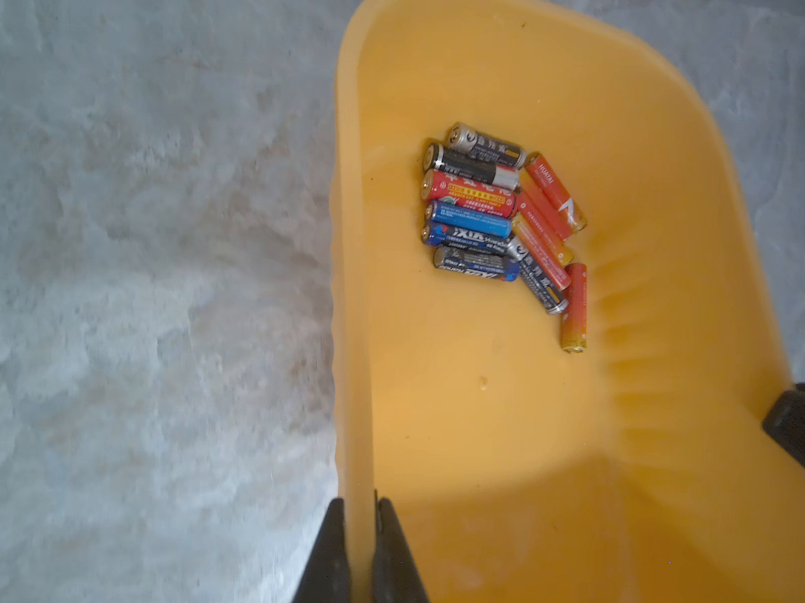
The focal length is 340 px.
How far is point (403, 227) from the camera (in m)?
0.19
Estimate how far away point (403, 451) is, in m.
0.17
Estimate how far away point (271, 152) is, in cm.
19.1
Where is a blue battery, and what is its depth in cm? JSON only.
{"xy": [444, 213], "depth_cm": 18.7}
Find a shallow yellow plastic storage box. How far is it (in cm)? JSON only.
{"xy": [589, 478], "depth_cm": 19.8}
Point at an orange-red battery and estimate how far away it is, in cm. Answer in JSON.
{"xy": [538, 169], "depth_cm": 20.4}
